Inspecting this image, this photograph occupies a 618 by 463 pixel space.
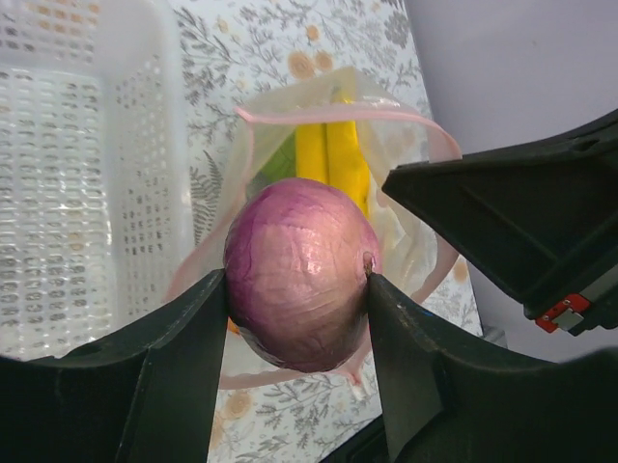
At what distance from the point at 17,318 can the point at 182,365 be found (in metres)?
0.285

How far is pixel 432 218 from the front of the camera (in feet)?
0.582

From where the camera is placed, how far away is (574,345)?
0.594 metres

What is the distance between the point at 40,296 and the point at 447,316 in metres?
0.543

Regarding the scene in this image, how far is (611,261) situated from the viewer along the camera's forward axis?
0.131m

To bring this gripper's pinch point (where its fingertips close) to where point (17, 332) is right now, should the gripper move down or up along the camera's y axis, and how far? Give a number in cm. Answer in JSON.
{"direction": "down", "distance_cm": 5.8}

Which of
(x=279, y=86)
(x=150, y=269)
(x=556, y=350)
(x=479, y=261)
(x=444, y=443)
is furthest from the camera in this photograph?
(x=556, y=350)

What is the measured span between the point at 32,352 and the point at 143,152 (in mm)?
182

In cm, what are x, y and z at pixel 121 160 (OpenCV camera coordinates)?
(-15.5, -6.4, 32.4)

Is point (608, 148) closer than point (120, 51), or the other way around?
point (608, 148)

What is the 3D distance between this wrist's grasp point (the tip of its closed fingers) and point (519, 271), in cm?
9.8

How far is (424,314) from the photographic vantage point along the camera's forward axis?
98 millimetres

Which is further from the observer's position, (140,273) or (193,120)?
(193,120)

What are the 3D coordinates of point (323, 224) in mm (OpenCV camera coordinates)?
(8, -4, 136)

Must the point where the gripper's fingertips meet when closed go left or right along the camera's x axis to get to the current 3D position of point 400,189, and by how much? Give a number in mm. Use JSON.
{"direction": "right", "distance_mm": 49}

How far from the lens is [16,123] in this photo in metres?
0.305

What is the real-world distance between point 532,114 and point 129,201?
0.551m

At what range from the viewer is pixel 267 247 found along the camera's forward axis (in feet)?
0.429

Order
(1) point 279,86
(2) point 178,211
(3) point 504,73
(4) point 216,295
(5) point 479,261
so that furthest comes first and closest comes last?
1. (3) point 504,73
2. (1) point 279,86
3. (2) point 178,211
4. (5) point 479,261
5. (4) point 216,295

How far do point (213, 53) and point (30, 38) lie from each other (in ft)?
0.571

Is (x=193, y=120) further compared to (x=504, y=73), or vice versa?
(x=504, y=73)

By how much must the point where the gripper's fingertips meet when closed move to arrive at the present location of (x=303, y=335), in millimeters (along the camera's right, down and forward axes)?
(2, 16, -20)

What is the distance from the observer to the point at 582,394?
0.126 feet

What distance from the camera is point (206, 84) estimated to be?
40.6 cm

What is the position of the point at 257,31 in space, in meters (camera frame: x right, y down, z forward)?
(-0.052, -0.243, 0.448)

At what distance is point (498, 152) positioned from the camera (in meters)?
0.162

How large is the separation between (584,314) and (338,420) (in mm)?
387
